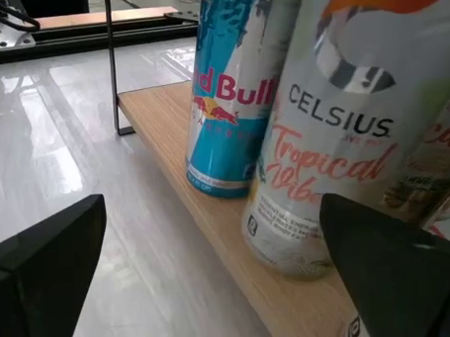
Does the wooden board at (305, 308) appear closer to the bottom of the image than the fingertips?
Yes.
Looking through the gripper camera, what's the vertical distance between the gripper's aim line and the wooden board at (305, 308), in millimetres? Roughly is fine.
Roughly 67 mm down.
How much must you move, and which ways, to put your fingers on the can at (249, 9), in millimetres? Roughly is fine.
You'd move 17 mm to the right, 67 mm up and 51 mm forward.
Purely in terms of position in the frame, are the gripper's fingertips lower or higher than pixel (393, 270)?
The gripper's fingertips are higher in the frame.
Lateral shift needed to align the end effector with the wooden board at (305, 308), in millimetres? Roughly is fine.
Maybe 49 mm to the right.
